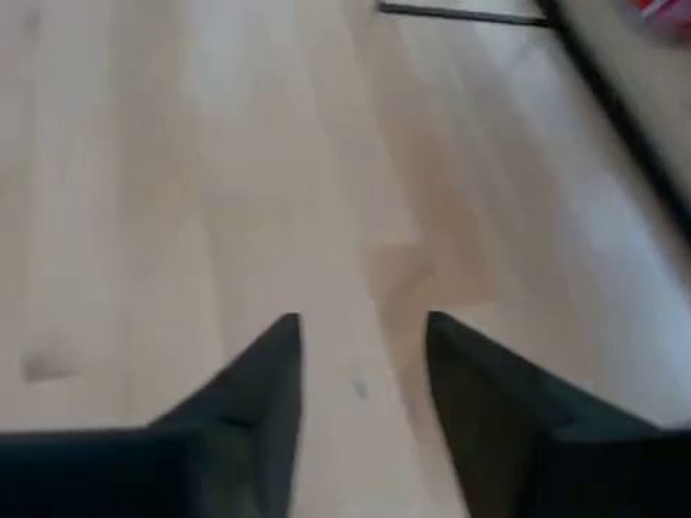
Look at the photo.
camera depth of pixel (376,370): 10.6 in
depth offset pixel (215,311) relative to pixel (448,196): -3.9 in
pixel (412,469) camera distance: 9.8 in
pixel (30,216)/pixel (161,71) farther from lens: pixel (161,71)
